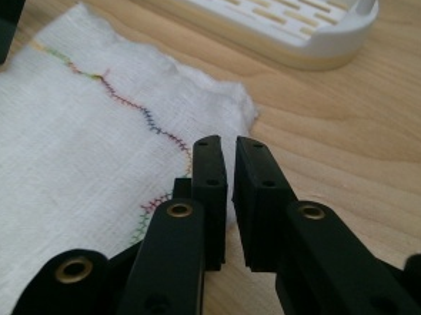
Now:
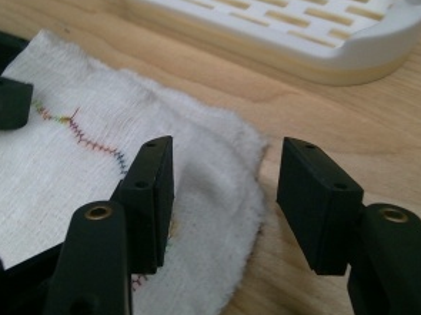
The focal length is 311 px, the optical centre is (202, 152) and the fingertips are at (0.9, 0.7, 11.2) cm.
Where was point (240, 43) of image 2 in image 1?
[232, 30]
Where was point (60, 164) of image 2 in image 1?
[93, 111]
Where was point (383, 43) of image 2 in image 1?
[339, 39]
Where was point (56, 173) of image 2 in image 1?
[89, 117]
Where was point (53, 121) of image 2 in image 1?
[84, 76]
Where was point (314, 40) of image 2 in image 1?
[290, 34]
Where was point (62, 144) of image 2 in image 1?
[95, 96]
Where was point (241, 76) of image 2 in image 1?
[231, 56]
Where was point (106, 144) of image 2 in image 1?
[133, 101]
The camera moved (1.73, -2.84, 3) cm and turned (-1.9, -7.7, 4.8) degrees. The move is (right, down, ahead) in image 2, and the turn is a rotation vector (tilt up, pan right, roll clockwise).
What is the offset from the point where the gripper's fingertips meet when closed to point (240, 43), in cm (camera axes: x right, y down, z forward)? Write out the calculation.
Same point in image 1: (232, 30)
Lens distortion: small
Without the rotation = (232, 30) rotated by (1.9, 7.7, -4.8) degrees = (264, 11)
Disparity in y = 11 - 43 = -32 px
Pixels from centre = 11 - 152 = -141 px
Depth = (focal length * move down - pixels from centre * move ahead) / disparity = (311 * (-2.84) - (-141) * 3) / (-32) = (-883.24 - (-423)) / (-32) = -460.24 / (-32) = 14.4 cm
Right of the camera = (x - centre x) * depth / focal length = (240 - 202) * 14.4 / 311 = 1.8 cm
Down from the camera = (y - centre y) * depth / focal length = (43 - 152) * 14.4 / 311 = -5.0 cm
Offset = (right, down, depth) - fingertips = (1.8, -5.0, 14.4) - (0.9, 0.7, 11.2) = (0.9, -5.7, 3.2) cm
Between the fingers? no
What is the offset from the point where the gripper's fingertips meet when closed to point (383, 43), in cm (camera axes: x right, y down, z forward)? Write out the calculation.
Same point in image 1: (339, 39)
Lens distortion: small
Without the rotation = (339, 39) rotated by (1.9, 7.7, -4.8) degrees = (383, 5)
Disparity in y = 5 - 43 = -38 px
Pixels from centre = 5 - 152 = -147 px
Depth = (focal length * move down - pixels from centre * move ahead) / disparity = (311 * (-2.84) - (-147) * 3) / (-38) = (-883.24 - (-441)) / (-38) = -442.24 / (-38) = 11.6 cm
Right of the camera = (x - centre x) * depth / focal length = (383 - 202) * 11.6 / 311 = 6.8 cm
Down from the camera = (y - centre y) * depth / focal length = (43 - 152) * 11.6 / 311 = -4.1 cm
Offset = (right, down, depth) - fingertips = (6.8, -4.1, 11.6) - (0.9, 0.7, 11.2) = (5.9, -4.8, 0.4) cm
Between the fingers? no
